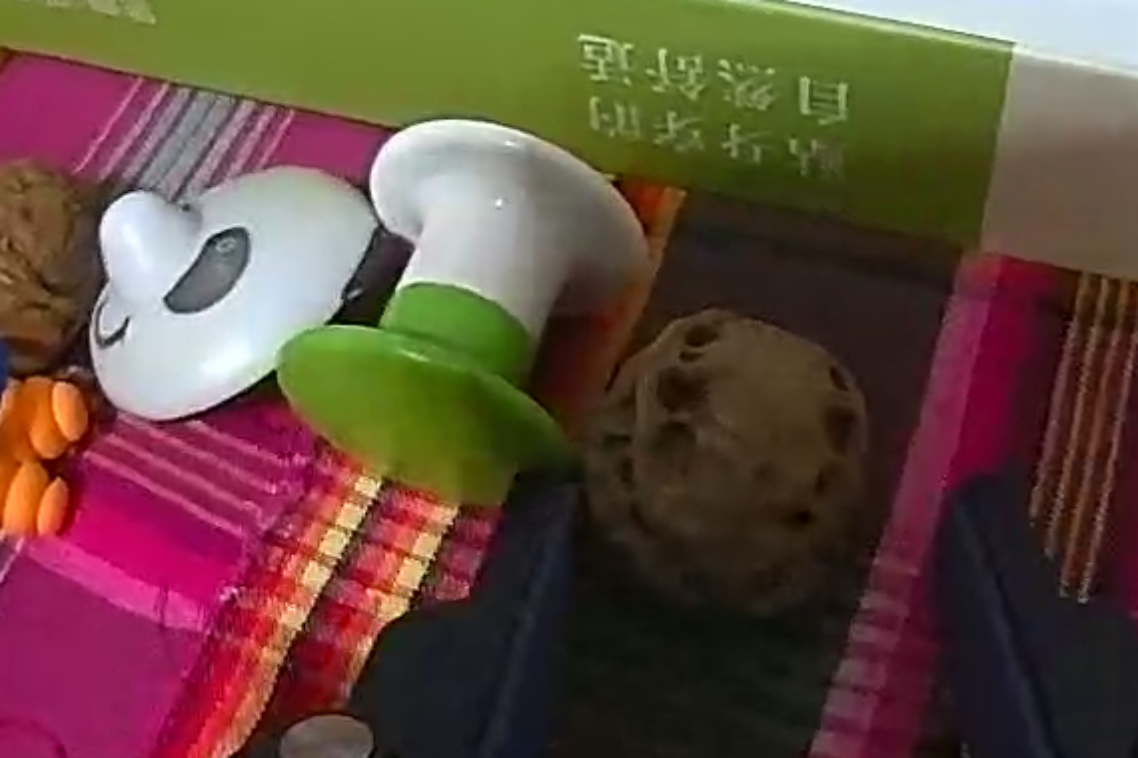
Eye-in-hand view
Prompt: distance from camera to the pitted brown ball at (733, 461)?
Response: 11 centimetres

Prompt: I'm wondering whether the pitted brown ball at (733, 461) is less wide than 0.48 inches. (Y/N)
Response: N

